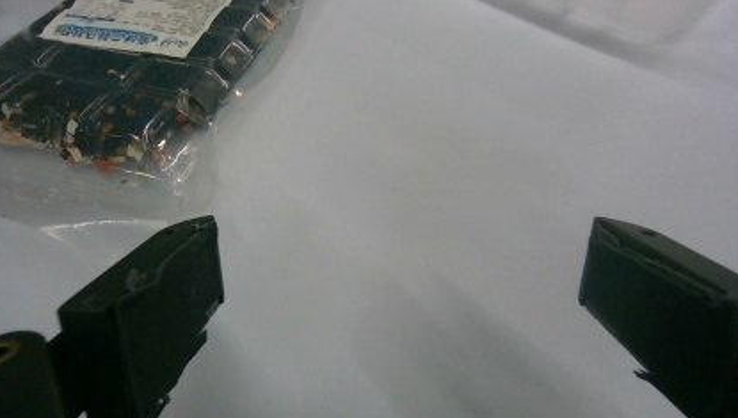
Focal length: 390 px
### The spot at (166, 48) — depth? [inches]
7.8 inches

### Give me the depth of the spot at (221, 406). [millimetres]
126 millimetres

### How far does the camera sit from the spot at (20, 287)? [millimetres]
151 millimetres

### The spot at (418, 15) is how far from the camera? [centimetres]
23.3 centimetres

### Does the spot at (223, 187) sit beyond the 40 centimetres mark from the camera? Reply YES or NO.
NO

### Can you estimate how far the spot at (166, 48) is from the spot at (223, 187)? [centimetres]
8.6 centimetres

